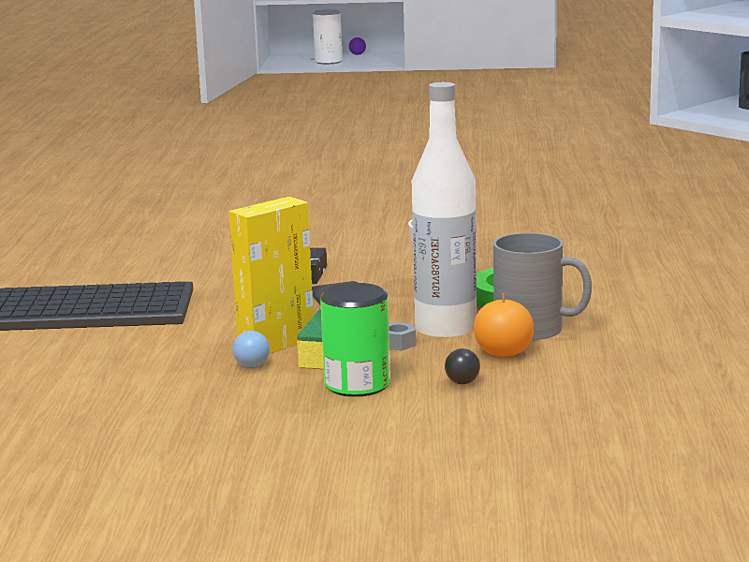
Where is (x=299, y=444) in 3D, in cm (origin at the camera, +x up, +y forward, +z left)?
(-16.7, 149.3, 7.7)

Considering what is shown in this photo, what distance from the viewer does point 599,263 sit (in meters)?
2.017

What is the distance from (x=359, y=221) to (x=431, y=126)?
546mm

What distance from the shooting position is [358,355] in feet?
5.198

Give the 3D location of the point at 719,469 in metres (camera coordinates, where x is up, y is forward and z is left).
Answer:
(-0.182, 1.410, -0.333)

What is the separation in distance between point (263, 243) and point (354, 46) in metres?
1.944

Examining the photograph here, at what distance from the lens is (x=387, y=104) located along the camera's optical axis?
3062 mm

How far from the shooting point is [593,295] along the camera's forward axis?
6.215 feet

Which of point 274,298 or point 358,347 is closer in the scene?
point 358,347

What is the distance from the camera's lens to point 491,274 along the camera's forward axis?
1.913 meters

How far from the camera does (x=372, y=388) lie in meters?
1.601

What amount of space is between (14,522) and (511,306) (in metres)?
0.621

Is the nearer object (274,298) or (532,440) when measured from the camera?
(532,440)

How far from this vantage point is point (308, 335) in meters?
1.674

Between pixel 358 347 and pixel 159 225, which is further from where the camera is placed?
pixel 159 225

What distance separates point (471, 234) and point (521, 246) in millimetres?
84

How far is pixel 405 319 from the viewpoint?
1.830 m

